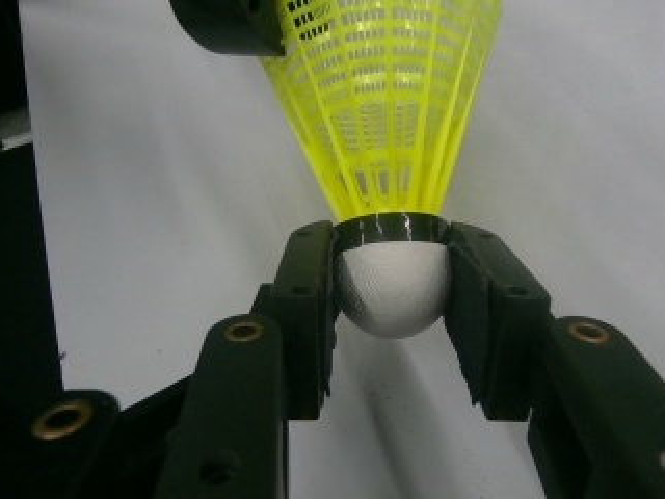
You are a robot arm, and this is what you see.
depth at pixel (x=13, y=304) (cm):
22.7
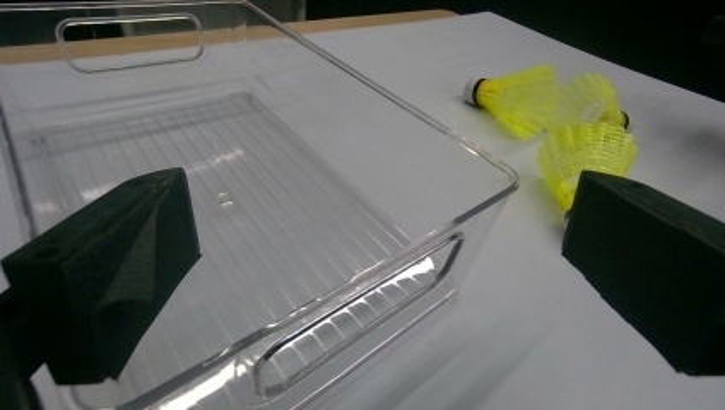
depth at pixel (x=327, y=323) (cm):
17.6
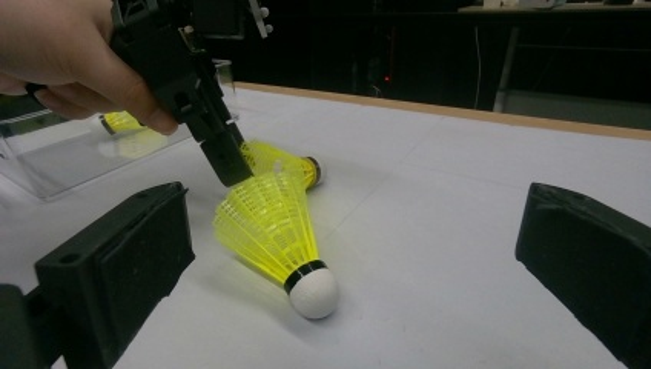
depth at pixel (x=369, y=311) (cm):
18.4
